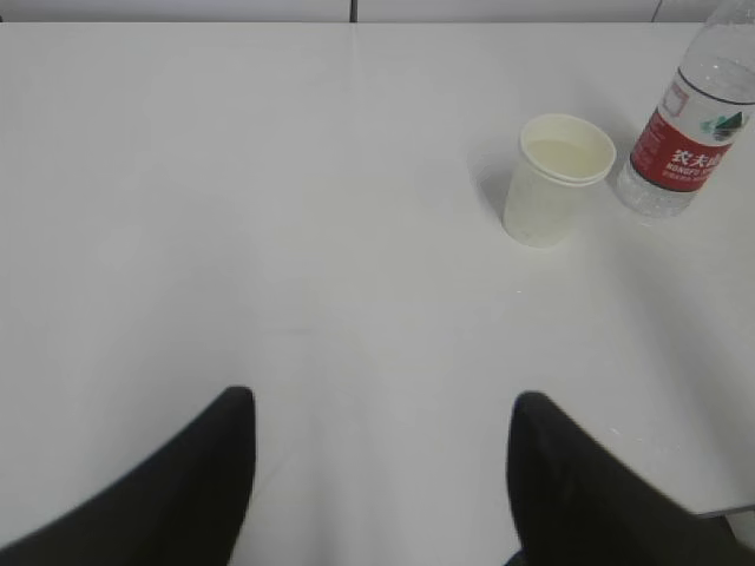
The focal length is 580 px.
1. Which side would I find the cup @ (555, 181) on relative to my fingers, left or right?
right
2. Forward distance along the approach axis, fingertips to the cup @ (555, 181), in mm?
approx. 293 millimetres
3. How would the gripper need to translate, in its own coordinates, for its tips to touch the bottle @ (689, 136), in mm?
225 millimetres to the right / 6 millimetres up / 336 millimetres forward
